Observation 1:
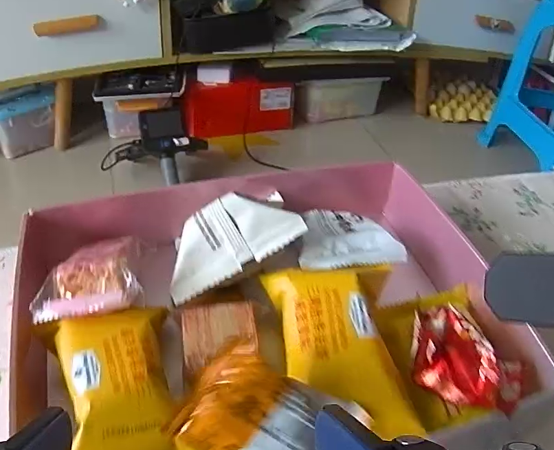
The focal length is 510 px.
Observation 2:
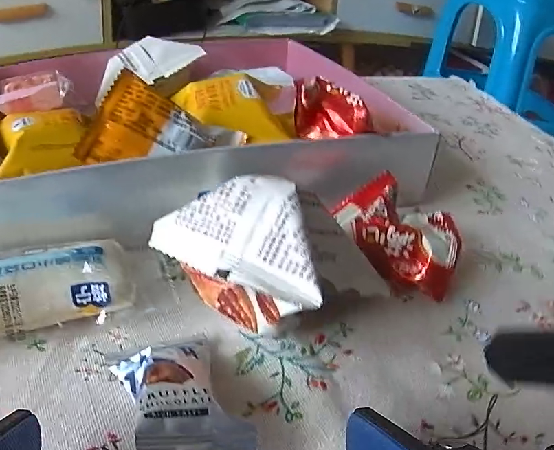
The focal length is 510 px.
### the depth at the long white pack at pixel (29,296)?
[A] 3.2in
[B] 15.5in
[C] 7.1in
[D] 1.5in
C

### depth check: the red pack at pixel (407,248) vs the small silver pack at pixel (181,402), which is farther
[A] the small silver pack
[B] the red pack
B

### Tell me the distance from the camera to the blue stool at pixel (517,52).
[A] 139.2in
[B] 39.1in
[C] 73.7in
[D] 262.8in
B

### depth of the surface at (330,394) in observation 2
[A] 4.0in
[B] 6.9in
B

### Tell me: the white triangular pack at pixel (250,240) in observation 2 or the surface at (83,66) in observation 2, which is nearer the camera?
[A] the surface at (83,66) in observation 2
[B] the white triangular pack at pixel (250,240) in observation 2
B

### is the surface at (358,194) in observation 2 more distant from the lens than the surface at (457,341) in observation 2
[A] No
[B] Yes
B

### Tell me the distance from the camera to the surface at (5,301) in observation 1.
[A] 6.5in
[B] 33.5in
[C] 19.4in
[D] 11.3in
D

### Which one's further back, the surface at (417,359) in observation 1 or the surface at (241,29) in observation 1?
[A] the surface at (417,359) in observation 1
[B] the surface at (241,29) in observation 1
B

